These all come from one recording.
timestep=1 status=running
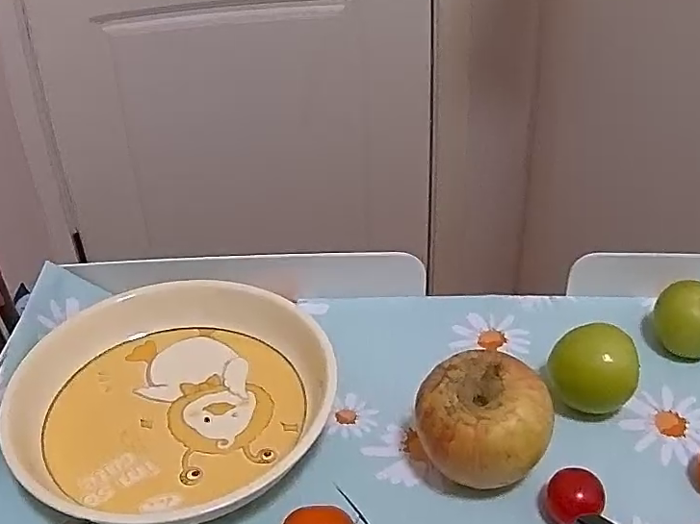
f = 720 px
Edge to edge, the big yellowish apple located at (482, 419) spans 2.9 inches.
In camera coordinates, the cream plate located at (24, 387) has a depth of 16.5 inches.
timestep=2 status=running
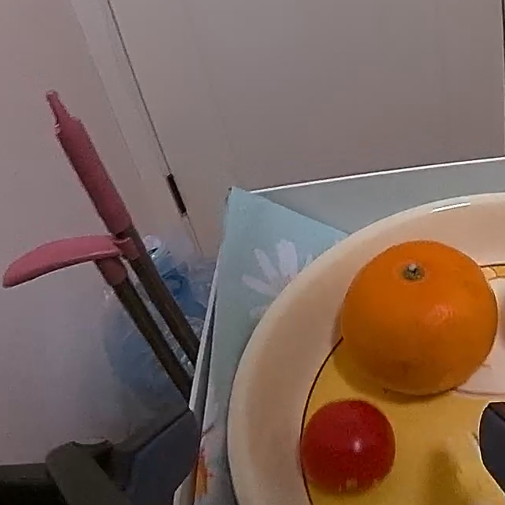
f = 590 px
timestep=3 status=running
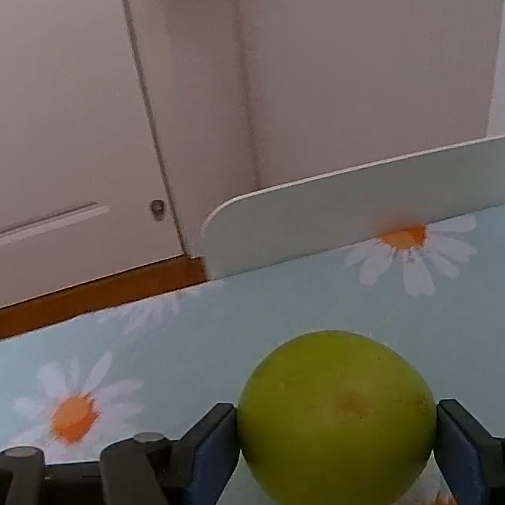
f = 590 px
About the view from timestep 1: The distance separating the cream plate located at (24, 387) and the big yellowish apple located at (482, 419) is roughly 10.8 inches.
